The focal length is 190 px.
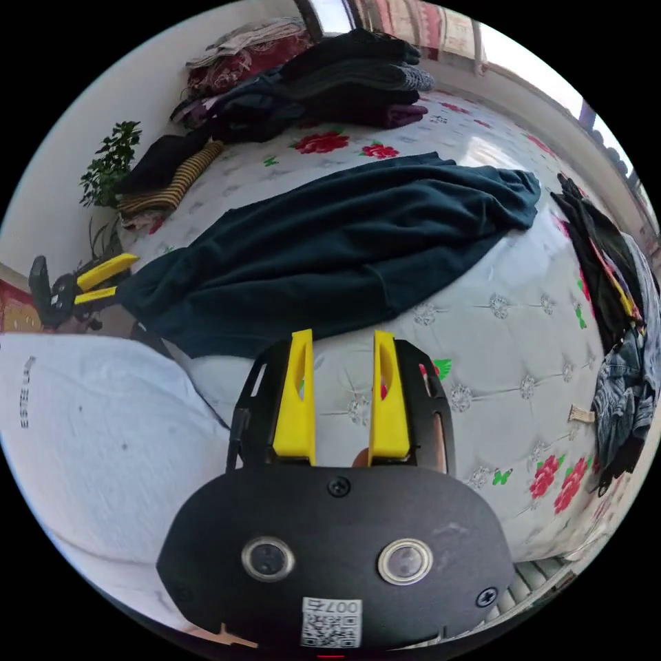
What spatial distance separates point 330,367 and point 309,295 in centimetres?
11.3

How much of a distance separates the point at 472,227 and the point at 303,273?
1.082ft

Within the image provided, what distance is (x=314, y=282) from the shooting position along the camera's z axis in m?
0.293

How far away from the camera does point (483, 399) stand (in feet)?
0.753

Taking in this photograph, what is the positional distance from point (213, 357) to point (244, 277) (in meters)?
0.156

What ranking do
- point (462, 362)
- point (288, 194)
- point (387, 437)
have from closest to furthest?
point (387, 437), point (462, 362), point (288, 194)

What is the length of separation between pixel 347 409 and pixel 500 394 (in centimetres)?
24.5

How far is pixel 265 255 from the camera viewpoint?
13.01 inches

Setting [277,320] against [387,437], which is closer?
[387,437]

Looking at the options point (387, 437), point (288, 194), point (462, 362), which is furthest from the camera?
point (288, 194)

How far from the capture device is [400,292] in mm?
274

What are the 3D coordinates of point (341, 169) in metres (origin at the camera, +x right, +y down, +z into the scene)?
(0.025, -0.407, 0.365)

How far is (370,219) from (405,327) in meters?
0.206

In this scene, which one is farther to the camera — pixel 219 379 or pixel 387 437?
pixel 219 379

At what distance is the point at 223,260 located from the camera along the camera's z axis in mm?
339

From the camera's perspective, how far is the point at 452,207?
0.283 meters

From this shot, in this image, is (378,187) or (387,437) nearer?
(387,437)

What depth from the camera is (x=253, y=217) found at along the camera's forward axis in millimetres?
344

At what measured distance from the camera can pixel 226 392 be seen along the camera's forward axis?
0.292 metres

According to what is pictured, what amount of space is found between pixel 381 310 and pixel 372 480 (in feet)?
0.826

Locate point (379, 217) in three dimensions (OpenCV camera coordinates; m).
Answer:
(0.089, -0.216, 0.307)

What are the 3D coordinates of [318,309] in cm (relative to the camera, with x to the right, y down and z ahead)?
(-1.9, -4.1, 29.0)

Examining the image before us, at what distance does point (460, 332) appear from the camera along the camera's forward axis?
0.834 ft
